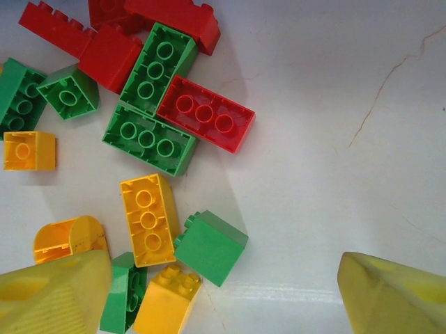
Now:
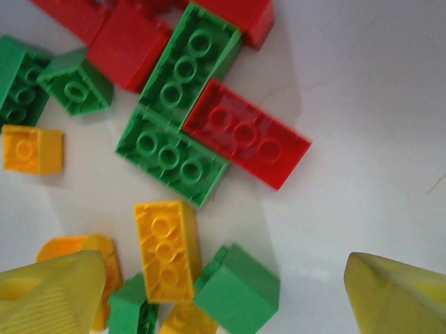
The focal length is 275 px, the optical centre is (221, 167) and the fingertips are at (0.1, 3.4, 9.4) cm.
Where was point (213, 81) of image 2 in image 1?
[177, 76]
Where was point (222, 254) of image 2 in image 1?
[196, 214]
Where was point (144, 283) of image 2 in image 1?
[131, 251]
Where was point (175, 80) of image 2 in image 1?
[148, 79]
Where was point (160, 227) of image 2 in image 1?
[143, 198]
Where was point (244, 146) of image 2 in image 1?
[204, 122]
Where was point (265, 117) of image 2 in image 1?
[218, 98]
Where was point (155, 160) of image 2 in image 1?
[136, 145]
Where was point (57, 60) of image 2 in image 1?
[52, 75]
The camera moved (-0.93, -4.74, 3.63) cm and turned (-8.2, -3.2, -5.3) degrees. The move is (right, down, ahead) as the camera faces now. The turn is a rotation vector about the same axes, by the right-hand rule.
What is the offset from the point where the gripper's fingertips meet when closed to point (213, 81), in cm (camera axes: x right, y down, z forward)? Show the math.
In image 1: (177, 76)
Lens distortion: small
With the camera's turn undone = (177, 76) rotated by (8.2, 3.2, 5.3) degrees = (201, 27)
Parallax in y = 27 - 81 = -54 px
Pixels from centre = 27 - 167 = -140 px
Depth = (focal length * move down - pixels from centre * move ahead) / parallax = (275 * (-4.74) - (-140) * 3.63) / (-54) = (-1303.5 - (-508.2)) / (-54) = -795.3 / (-54) = 14.7 cm
Right of the camera = (x - centre x) * depth / focal length = (213 - 221) * 14.7 / 275 = -0.4 cm
Down from the camera = (y - centre y) * depth / focal length = (81 - 167) * 14.7 / 275 = -4.6 cm
From the fingertips = (right, down, depth) - fingertips = (-0.4, -4.6, 14.7) - (0.1, 3.4, 9.4) = (-0.5, -8.0, 5.3) cm
Between the fingers? no
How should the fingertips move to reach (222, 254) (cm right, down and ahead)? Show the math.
In image 1: (196, 214)
Lens distortion: small
With the camera's turn undone = (196, 214) rotated by (8.2, 3.2, 5.3) degrees = (209, 172)
Parallax in y = 172 - 254 = -82 px
Pixels from centre = 172 - 167 = 5 px
Depth = (focal length * move down - pixels from centre * move ahead) / parallax = (275 * (-4.74) - 5 * 3.63) / (-82) = (-1303.5 - 18.15) / (-82) = -1321.65 / (-82) = 16.1 cm
Right of the camera = (x - centre x) * depth / focal length = (222 - 221) * 16.1 / 275 = 0.1 cm
Down from the camera = (y - centre y) * depth / focal length = (254 - 167) * 16.1 / 275 = 5.1 cm
From the fingertips = (right, down, depth) - fingertips = (0.1, 5.1, 16.1) - (0.1, 3.4, 9.4) = (0.0, 1.7, 6.7) cm
Between the fingers? no
